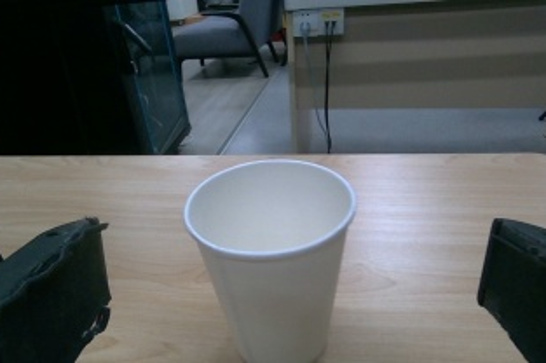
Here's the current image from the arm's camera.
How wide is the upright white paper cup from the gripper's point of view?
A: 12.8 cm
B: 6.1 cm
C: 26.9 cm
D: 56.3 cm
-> B
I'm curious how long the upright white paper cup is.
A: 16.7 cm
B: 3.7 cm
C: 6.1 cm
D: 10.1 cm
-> D
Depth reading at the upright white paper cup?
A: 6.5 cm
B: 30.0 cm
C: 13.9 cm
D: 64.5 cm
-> C
